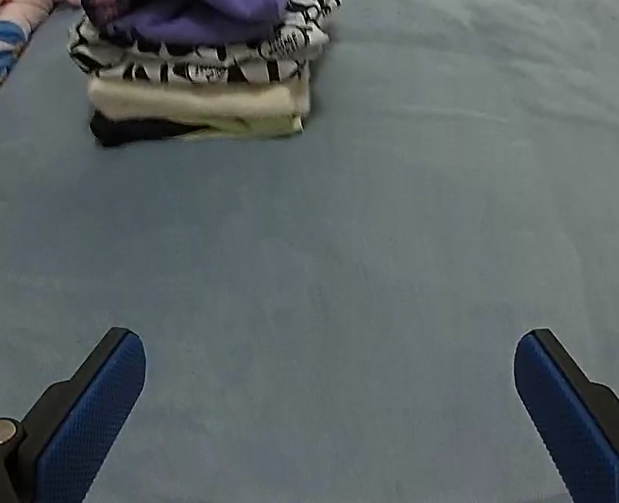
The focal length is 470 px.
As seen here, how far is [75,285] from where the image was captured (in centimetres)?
41.9

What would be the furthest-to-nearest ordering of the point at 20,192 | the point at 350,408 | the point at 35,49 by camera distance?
the point at 35,49, the point at 20,192, the point at 350,408

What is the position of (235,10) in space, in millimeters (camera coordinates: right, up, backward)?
(-77, 243, -431)

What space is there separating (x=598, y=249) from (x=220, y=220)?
37.9 cm

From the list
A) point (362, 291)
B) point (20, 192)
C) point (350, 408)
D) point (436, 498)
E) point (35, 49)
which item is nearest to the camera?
point (436, 498)

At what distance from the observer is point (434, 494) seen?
29.1 centimetres

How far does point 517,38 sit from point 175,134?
1.778 ft

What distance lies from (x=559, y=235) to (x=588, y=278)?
5.5 cm

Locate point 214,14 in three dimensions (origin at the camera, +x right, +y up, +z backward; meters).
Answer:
(-0.104, 0.250, -0.451)

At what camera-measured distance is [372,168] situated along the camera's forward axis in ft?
1.606

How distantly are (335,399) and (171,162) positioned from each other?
0.320 m

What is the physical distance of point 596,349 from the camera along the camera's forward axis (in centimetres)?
34.9

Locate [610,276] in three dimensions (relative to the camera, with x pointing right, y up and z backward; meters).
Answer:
(0.287, -0.031, -0.386)

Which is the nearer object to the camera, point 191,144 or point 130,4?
point 130,4

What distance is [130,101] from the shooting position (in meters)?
0.496

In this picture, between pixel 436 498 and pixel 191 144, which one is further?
pixel 191 144

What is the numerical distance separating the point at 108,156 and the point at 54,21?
1.671 ft

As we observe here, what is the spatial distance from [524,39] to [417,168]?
37.1cm

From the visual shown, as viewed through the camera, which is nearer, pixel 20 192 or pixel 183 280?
pixel 183 280

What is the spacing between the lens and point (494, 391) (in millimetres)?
339

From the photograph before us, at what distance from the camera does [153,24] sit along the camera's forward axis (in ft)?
1.464

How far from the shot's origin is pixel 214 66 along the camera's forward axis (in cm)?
47.2

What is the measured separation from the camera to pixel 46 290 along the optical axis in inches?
16.47
